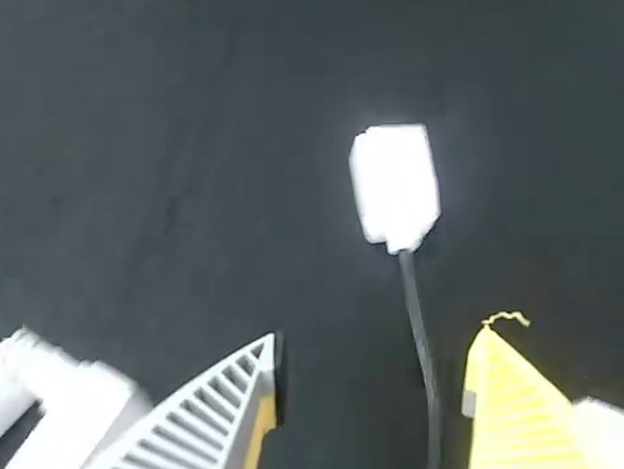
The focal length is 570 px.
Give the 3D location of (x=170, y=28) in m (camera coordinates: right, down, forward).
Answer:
(-0.072, -0.105, 0.296)

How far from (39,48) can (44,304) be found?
132mm

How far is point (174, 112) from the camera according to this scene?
27.3 centimetres

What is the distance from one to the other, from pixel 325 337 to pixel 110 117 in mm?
143

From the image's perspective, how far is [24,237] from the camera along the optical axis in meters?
0.238

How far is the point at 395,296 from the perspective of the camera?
24.4 centimetres

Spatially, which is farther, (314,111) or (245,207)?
(314,111)

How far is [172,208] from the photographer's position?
9.89 inches

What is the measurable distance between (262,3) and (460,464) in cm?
24.6

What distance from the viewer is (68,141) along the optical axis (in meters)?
0.260

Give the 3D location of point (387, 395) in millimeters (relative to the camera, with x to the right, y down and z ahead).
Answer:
(30, 64, 225)

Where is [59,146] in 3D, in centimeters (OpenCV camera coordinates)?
(-11.3, -3.9, 25.8)

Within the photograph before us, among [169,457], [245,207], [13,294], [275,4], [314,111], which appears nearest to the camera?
[169,457]

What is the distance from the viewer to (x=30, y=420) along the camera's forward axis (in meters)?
0.207

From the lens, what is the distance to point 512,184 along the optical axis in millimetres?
277

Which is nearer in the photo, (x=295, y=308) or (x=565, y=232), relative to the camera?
(x=295, y=308)

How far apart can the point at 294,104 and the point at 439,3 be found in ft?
0.366

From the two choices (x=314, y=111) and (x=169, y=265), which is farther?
(x=314, y=111)

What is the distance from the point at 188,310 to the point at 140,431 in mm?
141

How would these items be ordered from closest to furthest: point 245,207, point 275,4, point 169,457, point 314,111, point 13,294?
point 169,457 → point 13,294 → point 245,207 → point 314,111 → point 275,4

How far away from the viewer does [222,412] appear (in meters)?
0.101

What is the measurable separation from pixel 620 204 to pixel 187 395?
0.250 metres

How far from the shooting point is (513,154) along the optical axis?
28.5 centimetres
